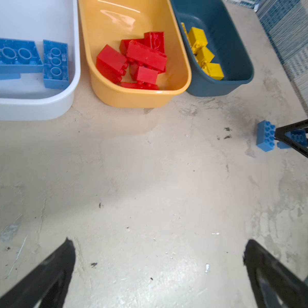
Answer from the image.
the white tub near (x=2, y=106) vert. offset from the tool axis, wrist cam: 4.4 cm up.
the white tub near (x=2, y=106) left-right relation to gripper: Left.
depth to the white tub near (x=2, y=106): 17.8 cm.
